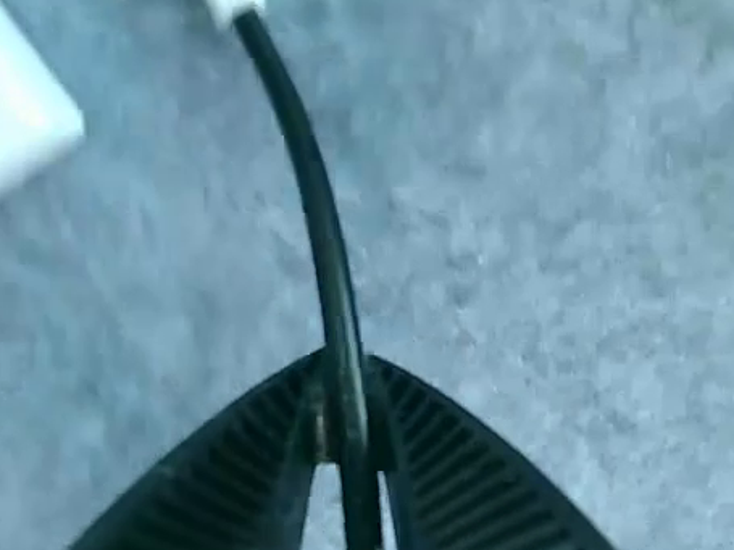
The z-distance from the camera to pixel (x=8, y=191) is 6.0 inches.
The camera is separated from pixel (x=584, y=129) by 6.0 inches.
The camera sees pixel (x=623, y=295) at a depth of 6.4 inches.
